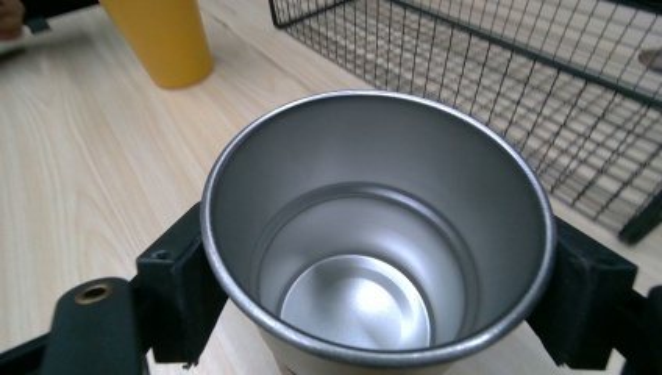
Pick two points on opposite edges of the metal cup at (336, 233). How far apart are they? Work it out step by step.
Actual size ≈ 6.6 cm
Opposite edges: (203, 235), (553, 230)
Apparent size = √((553 − 203)² + (235 − 230)²) = 350 px
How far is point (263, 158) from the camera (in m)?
0.088
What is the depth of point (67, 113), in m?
0.303
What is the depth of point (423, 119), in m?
0.088
